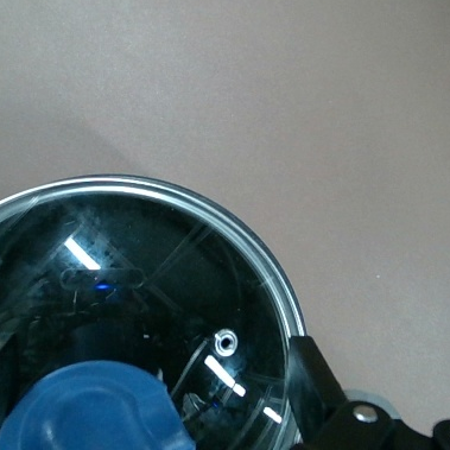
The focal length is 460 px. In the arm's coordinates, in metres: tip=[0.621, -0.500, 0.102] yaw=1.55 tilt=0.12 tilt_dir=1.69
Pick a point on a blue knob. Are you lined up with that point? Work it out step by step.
Blue knob: pixel (97, 409)
Going straight down, the gripper lands at: (155, 344)
Gap right in the image: about -0.019 m
Gap up in the image: about -0.007 m
Image right, in the arm's axes = (cos(yaw), sin(yaw)) = (cos(1.55), sin(1.55)) = (0.021, 1.000)
Image up, in the arm's axes = (-sin(yaw), cos(yaw)) = (-1.000, 0.021)
Move = gap right * image right + gap up * image up = -0.019 * (0.021, 1.000) + (-0.007) * (-1.000, 0.021) = (0.007, -0.019) m
New position = tip + move = (0.621, -0.500) + (0.007, -0.019) = (0.628, -0.519) m
Length of the move = sqrt(0.007^2 + (-0.019)^2) = 0.02025 m
Lined up (within 0.02 m)? 0.02025 >= 0.02, so no
